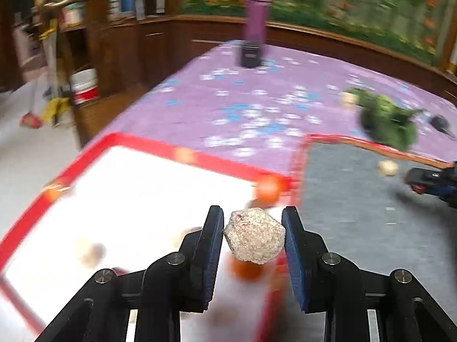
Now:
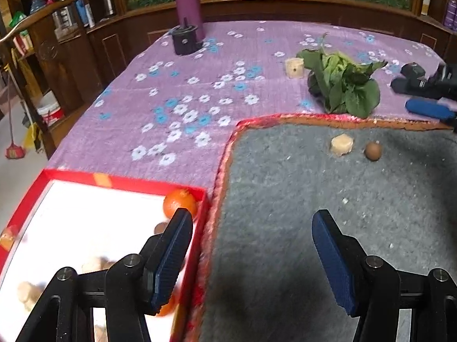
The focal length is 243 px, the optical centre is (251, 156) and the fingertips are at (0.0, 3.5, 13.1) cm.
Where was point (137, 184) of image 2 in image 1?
[224, 165]
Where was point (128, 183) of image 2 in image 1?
[214, 162]
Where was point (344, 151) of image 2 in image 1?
[389, 173]
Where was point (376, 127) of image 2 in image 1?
[411, 160]
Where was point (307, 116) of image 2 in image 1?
[362, 142]
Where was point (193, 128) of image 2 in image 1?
[264, 131]
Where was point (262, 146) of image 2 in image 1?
[328, 157]
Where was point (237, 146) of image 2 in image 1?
[309, 153]
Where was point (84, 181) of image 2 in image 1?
[159, 152]
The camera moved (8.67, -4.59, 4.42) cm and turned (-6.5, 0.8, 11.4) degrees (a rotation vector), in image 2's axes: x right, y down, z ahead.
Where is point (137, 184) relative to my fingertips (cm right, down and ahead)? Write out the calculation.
Same point in image 1: (224, 165)
Lens distortion: too large to triangulate
Depth by eye ≈ 24.7 cm
Right of the camera ≈ -12.7 cm
Down from the camera ≈ 3.1 cm
Offset = (right, down, depth) − fingertips = (-12.7, 3.1, 24.7) − (0.0, 3.5, 13.1) = (-12.7, -0.4, 11.6) cm
Between the fingers? no
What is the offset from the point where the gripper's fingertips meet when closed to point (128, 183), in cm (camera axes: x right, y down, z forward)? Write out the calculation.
Same point in image 1: (214, 162)
Lens distortion: too large to triangulate
Depth by eye ≈ 24.9 cm
Right of the camera ≈ -14.0 cm
Down from the camera ≈ 3.1 cm
Offset = (right, down, depth) − fingertips = (-14.0, 3.1, 24.9) − (0.0, 3.5, 13.1) = (-14.0, -0.4, 11.8) cm
Between the fingers? no
